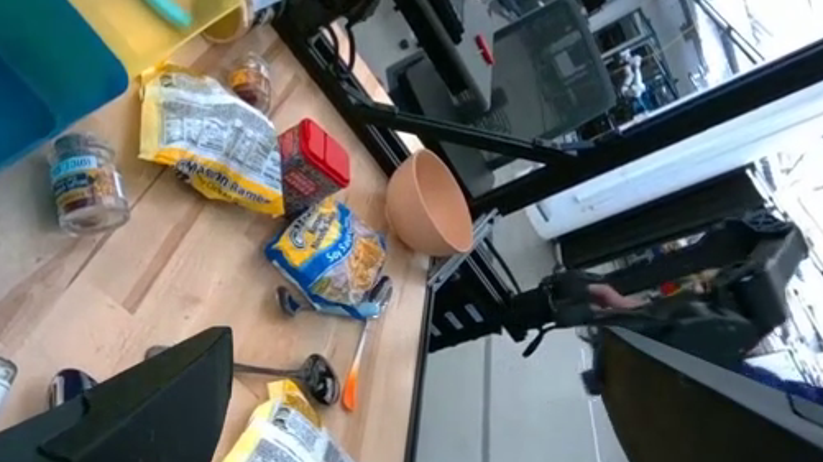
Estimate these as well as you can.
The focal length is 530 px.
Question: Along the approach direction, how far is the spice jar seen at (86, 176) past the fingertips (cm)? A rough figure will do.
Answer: Approximately 22 centimeters

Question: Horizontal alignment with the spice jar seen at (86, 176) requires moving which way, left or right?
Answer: Left

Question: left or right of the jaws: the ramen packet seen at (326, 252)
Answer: Left

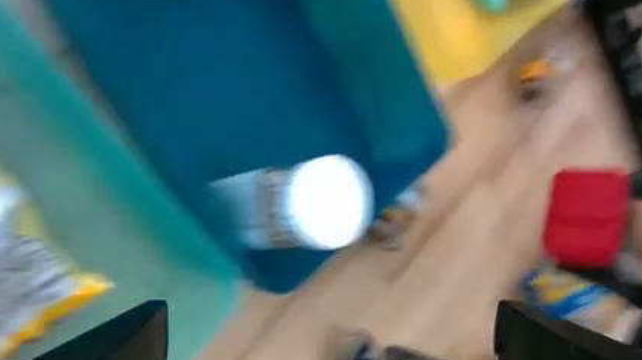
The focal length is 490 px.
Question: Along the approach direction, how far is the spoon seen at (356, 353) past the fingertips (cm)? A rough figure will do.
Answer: Approximately 20 centimeters

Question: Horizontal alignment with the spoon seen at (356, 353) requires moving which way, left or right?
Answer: Right

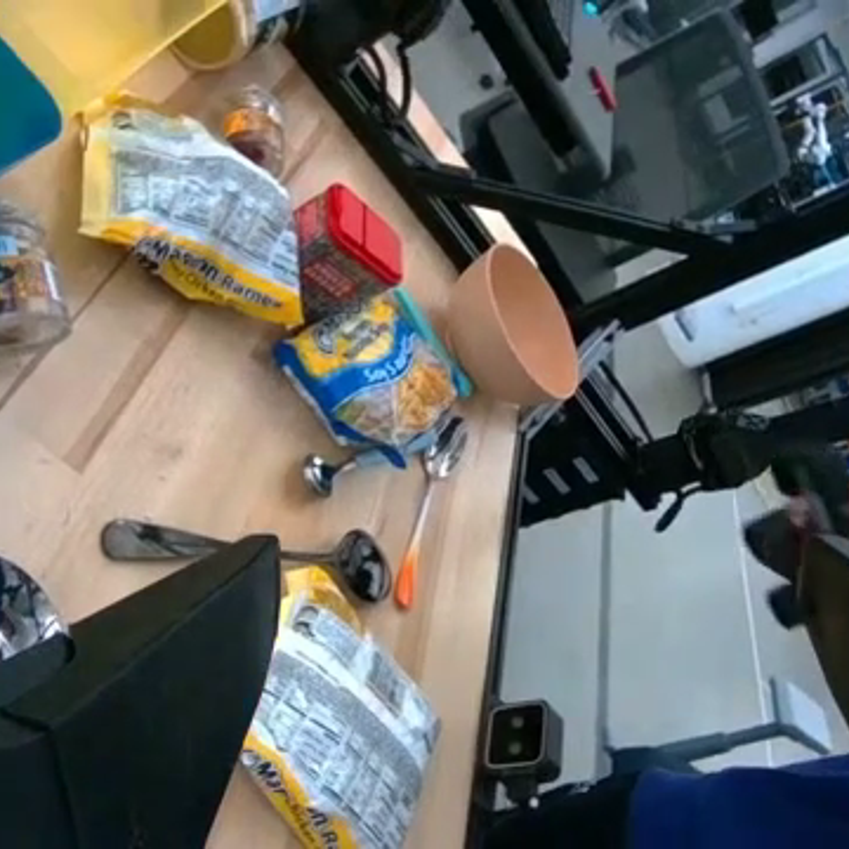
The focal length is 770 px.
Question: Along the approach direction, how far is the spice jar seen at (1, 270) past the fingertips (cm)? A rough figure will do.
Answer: Approximately 22 centimeters

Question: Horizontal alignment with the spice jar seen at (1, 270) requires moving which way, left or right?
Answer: Left

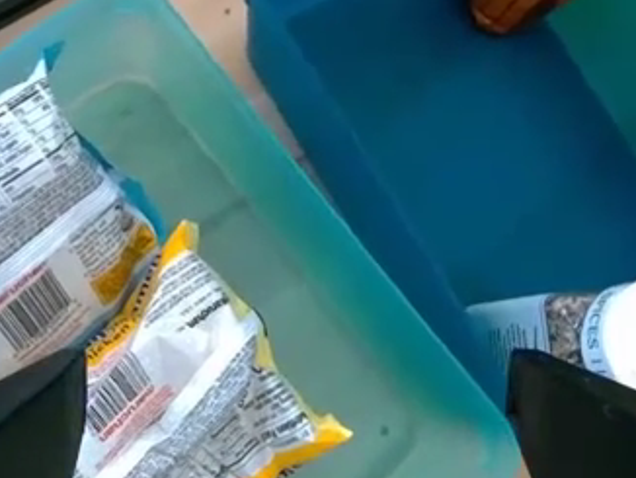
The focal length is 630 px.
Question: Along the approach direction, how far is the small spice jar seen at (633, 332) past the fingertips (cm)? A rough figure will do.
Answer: Approximately 10 centimeters

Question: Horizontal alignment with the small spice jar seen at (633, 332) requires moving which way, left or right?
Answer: Right

